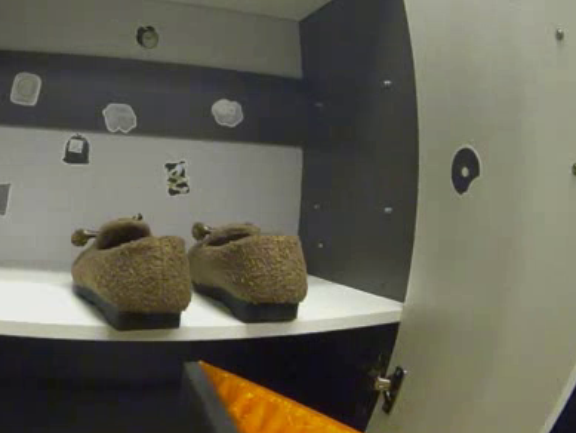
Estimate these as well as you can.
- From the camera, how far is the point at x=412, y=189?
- Its depth is about 60.7cm.
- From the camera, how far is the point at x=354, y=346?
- Its depth is about 64.0cm.
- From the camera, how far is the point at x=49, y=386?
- Its depth is about 60.5cm.
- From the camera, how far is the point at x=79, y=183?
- Its depth is about 67.5cm.
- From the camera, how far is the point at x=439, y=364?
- Its depth is about 50.0cm.
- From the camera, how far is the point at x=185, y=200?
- Its depth is about 76.4cm.
